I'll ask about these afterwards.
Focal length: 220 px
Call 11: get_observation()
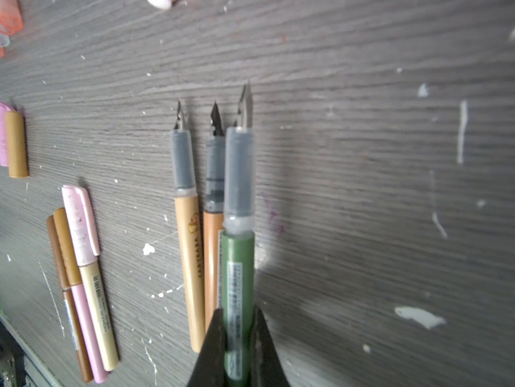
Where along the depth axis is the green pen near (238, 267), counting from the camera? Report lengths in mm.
72 millimetres
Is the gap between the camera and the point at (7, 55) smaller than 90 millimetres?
no
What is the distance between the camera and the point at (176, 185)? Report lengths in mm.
104 millimetres
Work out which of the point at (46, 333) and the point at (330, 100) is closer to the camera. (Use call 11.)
the point at (330, 100)
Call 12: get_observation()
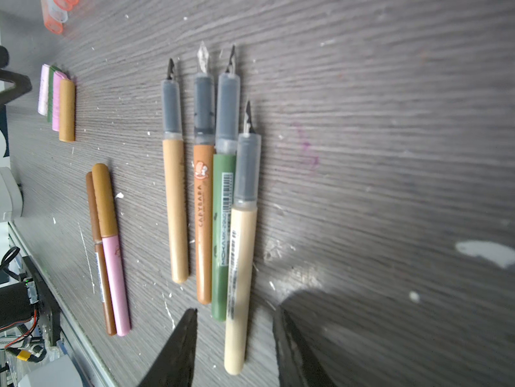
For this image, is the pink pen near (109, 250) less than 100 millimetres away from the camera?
no
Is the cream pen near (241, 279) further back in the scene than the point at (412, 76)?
yes
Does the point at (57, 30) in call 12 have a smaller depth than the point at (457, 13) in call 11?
no
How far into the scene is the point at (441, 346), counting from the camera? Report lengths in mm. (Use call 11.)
77 millimetres
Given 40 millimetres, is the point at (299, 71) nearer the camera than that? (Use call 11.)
no
